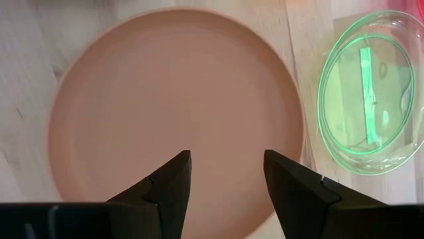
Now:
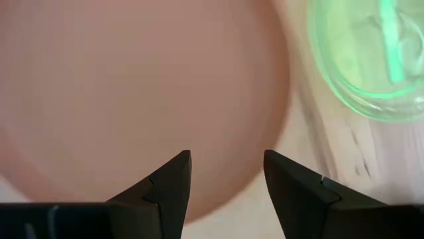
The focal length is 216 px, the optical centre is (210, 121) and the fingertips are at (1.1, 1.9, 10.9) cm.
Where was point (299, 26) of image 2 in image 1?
[306, 99]
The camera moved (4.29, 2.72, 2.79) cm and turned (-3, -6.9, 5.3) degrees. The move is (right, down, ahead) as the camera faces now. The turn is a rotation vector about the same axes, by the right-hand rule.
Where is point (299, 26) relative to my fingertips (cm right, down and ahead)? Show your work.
Same point in image 1: (306, 99)
Lens distortion: small
Without the rotation = (306, 99) rotated by (3, 6.9, -5.3) degrees = (337, 75)
Disparity in y = 75 - 26 = 49 px
Pixels from centre = 75 - 121 = -46 px
Depth = (focal length * move down - pixels from centre * move ahead) / disparity = (216 * 2.72 - (-46) * 2.79) / 49 = (587.52 - (-128.34)) / 49 = 715.86 / 49 = 14.6 cm
Right of the camera = (x - centre x) * depth / focal length = (299 - 210) * 14.6 / 216 = 6.0 cm
Down from the camera = (y - centre y) * depth / focal length = (26 - 121) * 14.6 / 216 = -6.4 cm
Offset = (right, down, depth) - fingertips = (6.0, -6.4, 14.6) - (1.1, 1.9, 10.9) = (4.9, -8.3, 3.7) cm
Would closing now pinch that exact spot? no
